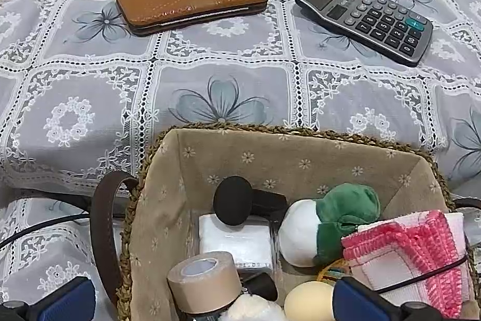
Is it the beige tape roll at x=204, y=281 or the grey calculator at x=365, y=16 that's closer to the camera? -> The beige tape roll
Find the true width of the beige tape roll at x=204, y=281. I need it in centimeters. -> 4.7 cm
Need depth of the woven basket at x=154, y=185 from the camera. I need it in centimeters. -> 26.1 cm
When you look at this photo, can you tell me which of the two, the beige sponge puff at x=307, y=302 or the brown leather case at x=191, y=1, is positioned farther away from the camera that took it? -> The brown leather case
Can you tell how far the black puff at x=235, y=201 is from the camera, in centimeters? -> 29.6 cm
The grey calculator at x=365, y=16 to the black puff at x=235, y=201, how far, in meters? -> 0.251 m
